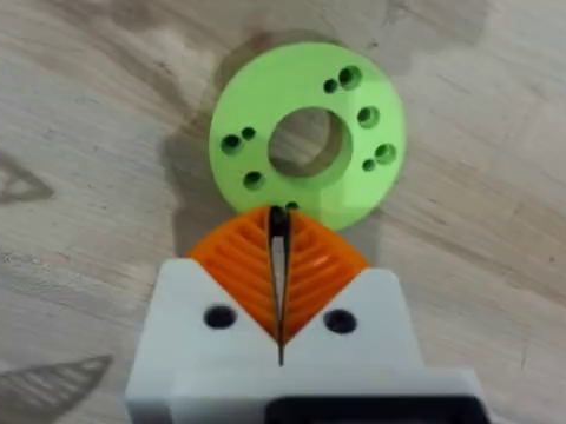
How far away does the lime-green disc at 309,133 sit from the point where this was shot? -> 20.6cm
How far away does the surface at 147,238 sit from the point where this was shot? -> 21.6cm
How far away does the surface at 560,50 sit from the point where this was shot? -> 20.7cm
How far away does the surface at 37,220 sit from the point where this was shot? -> 20.5cm
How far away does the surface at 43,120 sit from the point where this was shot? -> 18.9cm
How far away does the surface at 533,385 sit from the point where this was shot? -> 28.7cm
